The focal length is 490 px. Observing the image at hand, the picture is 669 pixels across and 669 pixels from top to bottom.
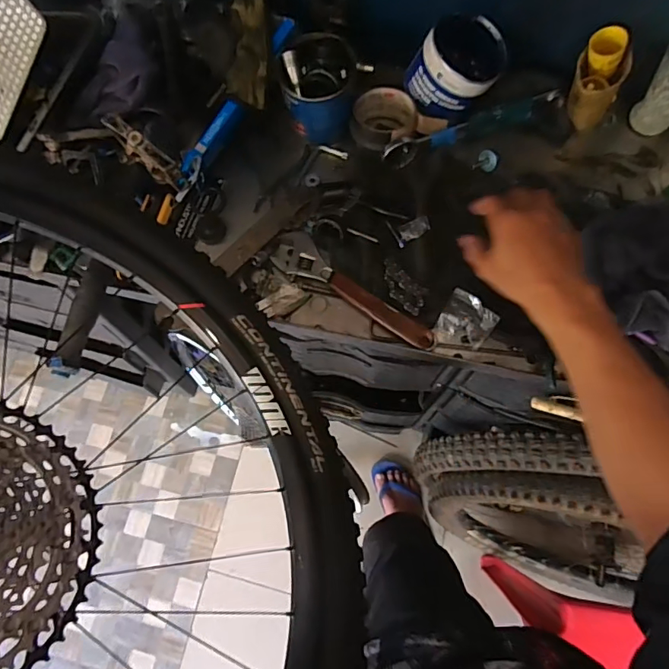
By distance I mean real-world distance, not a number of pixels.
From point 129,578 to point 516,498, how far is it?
1.041 metres

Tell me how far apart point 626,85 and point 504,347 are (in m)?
0.389

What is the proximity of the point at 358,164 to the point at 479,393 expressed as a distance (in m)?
0.405

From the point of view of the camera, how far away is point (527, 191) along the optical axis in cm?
50.0

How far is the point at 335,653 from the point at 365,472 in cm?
91.0

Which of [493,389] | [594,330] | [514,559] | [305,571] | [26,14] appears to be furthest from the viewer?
[514,559]

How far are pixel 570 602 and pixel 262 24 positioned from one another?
1.062 metres

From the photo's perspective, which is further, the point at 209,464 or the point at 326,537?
the point at 209,464

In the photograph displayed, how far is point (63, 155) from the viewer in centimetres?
61.5

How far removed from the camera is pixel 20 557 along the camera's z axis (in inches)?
12.03

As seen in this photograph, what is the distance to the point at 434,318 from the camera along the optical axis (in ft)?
1.937

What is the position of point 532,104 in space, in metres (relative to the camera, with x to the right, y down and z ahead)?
(0.264, -0.308, 0.662)

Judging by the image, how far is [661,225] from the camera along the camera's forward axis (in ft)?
1.892

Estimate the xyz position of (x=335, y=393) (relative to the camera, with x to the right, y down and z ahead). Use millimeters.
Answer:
(1, 105, 866)

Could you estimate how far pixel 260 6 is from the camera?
2.038 ft

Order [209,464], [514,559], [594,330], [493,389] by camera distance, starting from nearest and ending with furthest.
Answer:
[594,330]
[493,389]
[514,559]
[209,464]

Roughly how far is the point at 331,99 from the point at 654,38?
387 millimetres

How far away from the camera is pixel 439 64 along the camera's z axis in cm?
59.3

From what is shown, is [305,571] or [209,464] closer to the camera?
[305,571]

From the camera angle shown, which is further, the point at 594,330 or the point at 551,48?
the point at 551,48

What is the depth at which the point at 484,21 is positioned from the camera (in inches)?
24.32

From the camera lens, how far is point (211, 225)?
657 millimetres

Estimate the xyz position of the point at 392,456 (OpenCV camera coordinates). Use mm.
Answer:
(161, 340, 1358)
